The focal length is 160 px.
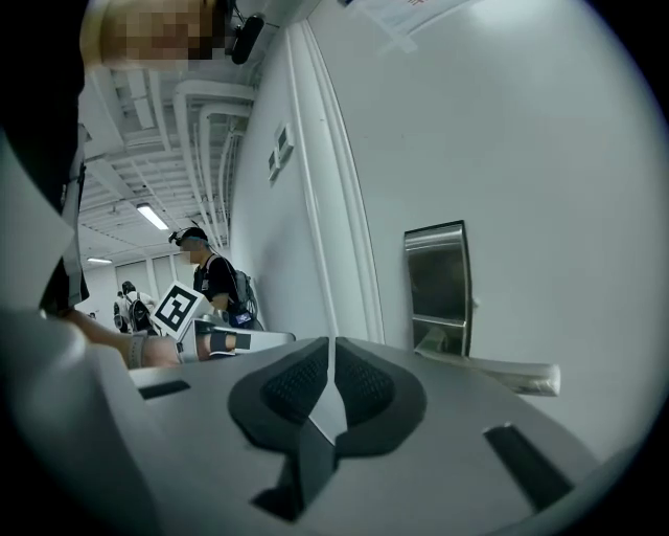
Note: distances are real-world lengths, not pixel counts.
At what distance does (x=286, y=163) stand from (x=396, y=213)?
1.304ft

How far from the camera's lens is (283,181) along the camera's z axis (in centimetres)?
45.6

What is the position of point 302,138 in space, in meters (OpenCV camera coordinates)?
(-0.067, -0.259, 0.284)

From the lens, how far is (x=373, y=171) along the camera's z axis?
204 millimetres

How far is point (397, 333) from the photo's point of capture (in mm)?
214

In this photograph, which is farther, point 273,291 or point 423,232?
point 273,291

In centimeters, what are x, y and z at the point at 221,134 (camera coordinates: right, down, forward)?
(-104.5, -116.8, 103.4)

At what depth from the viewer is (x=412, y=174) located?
0.16 metres

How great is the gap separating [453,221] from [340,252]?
6.77 inches

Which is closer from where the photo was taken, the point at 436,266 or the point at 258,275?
the point at 436,266

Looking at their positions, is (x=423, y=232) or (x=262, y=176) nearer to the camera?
(x=423, y=232)

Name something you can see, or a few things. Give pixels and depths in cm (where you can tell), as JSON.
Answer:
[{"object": "person", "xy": [214, 277]}, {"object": "plate", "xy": [438, 277], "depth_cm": 15.0}]

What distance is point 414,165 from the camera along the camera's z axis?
157mm

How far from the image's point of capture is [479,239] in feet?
0.39

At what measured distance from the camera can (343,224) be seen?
25.5 cm

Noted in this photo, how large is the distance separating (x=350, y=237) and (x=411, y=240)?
0.10 m

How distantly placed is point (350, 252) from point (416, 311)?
0.13 m

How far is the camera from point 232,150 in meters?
1.25
